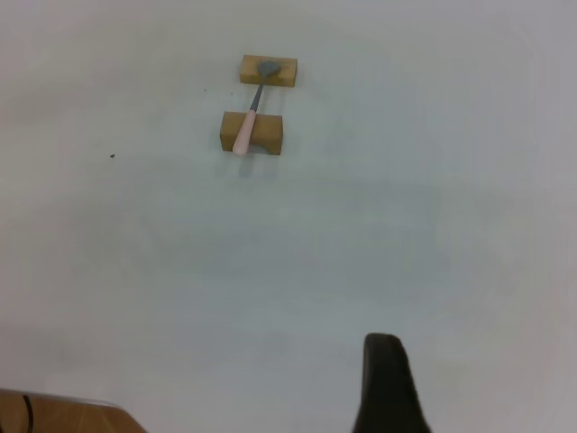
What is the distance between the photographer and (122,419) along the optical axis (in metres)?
0.445

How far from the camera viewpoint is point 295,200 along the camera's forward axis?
0.543m

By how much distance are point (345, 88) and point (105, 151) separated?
0.267 m

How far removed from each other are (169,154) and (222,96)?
0.303 feet

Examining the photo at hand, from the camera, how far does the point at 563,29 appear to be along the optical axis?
654 mm

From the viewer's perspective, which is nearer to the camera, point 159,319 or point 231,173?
point 159,319

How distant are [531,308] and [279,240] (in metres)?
0.234

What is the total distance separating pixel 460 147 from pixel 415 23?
18.4 cm

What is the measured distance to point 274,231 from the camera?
1.730ft

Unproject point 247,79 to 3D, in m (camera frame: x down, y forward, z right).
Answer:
(-0.157, 0.611, -0.040)

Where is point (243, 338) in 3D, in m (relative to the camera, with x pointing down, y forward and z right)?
(0.102, 0.477, -0.034)

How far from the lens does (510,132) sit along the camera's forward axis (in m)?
0.582

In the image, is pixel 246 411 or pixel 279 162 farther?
pixel 279 162

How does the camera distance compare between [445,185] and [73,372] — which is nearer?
[73,372]

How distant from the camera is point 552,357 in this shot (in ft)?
1.541

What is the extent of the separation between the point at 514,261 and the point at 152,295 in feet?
1.093

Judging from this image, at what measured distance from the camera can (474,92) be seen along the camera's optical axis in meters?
0.608

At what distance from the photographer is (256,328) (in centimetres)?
48.2

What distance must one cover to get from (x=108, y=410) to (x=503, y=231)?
0.388 metres

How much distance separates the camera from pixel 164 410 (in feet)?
1.472

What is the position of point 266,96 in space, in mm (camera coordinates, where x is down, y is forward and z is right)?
(-138, 606, -19)
